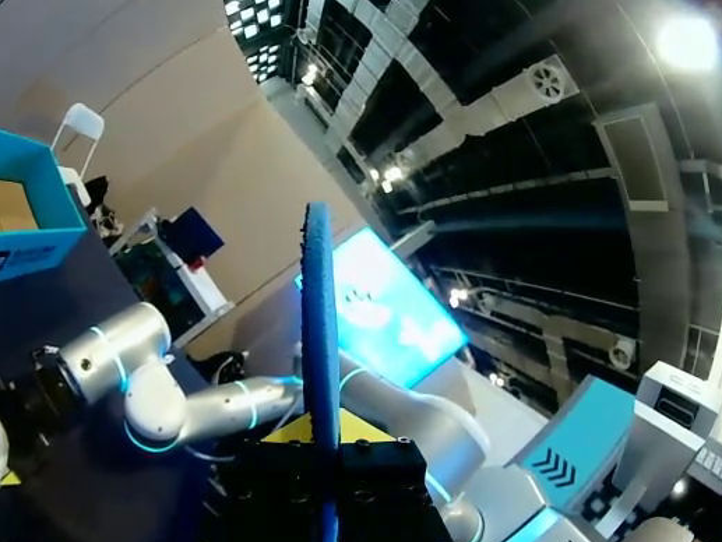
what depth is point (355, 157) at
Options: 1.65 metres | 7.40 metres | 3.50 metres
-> 7.40 metres
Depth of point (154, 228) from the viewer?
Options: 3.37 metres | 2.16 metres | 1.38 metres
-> 1.38 metres
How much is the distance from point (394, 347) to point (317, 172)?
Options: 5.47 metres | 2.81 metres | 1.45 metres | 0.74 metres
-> 1.45 metres
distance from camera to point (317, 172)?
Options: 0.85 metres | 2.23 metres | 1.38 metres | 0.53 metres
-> 2.23 metres
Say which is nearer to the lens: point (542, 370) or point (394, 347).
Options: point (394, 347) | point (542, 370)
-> point (394, 347)
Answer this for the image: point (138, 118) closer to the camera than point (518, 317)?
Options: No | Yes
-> Yes
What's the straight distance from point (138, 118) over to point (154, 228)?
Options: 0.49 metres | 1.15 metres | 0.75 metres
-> 1.15 metres
